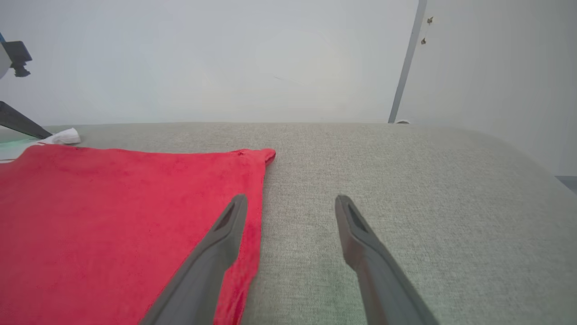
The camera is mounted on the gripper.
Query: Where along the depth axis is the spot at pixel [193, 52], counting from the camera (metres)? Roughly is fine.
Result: 0.45 metres
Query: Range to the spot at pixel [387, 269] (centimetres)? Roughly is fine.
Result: 7 centimetres
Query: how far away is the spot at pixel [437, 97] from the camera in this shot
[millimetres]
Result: 474 millimetres
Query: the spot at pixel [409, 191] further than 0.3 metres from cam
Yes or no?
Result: no
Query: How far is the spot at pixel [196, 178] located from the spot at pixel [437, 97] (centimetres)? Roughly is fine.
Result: 51 centimetres
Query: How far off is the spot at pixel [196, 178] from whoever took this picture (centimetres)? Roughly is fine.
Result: 21 centimetres
